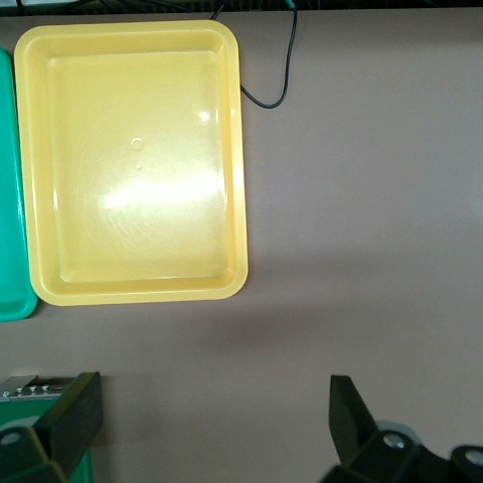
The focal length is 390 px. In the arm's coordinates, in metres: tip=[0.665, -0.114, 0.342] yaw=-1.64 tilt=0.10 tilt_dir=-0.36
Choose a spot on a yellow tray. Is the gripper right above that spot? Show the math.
Yellow tray: at (129, 106)
Where the gripper would land: (226, 287)
Gap right in the image ≈ -0.120 m
Gap up in the image ≈ 0.226 m
Image right, in the arm's axes = (cos(yaw), sin(yaw)) = (cos(-1.64), sin(-1.64)) = (-0.069, -0.998)
Image up, in the arm's axes = (-sin(yaw), cos(yaw)) = (0.998, -0.069)
Move = gap right × image right + gap up × image up = -0.120 × (-0.069, -0.998) + 0.226 × (0.998, -0.069) = (0.234, 0.104) m
New position = tip + move = (0.665, -0.114) + (0.234, 0.104) = (0.899, -0.010) m
Length of the move = √(0.234² + 0.104²) = 0.256 m
Lined up (within 0.02 m)? 0.256 ≥ 0.02, so no
